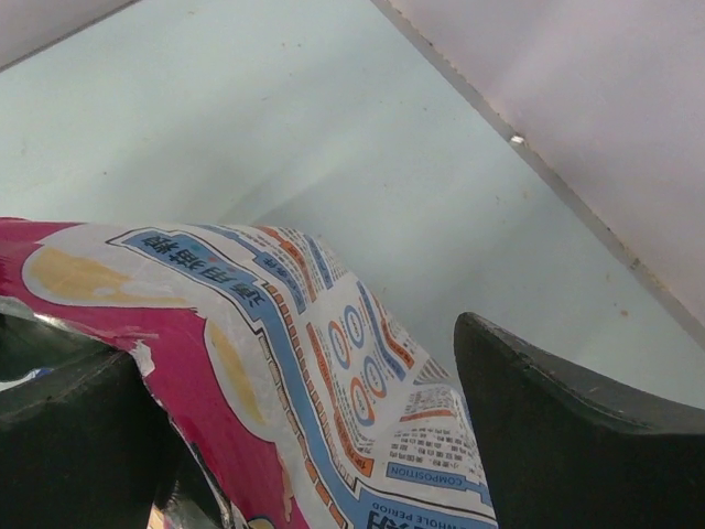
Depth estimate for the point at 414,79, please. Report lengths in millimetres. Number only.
506
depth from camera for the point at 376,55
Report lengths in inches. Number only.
19.9
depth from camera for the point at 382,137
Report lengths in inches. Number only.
18.8
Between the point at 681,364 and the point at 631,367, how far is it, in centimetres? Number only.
5.4
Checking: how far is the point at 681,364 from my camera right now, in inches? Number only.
18.6
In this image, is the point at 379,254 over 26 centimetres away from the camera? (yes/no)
Yes
